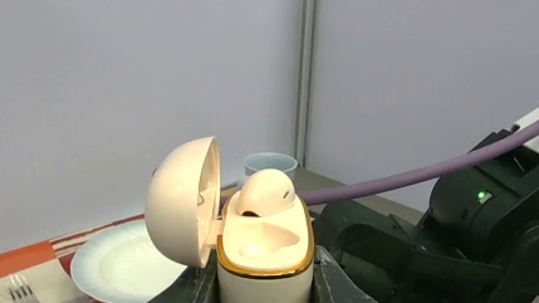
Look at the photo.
Query: Depth comparison between the lid and the earbud: which is farther?
Result: I'd go with the earbud.
Query: how far between the charging case located at (265, 254) and the earbud located at (269, 191)
Answer in cm.
Result: Best guess: 2.4 centimetres.
Query: How far should the jaws open to grab the earbud, in cm?
Result: The earbud: about 1.4 centimetres.
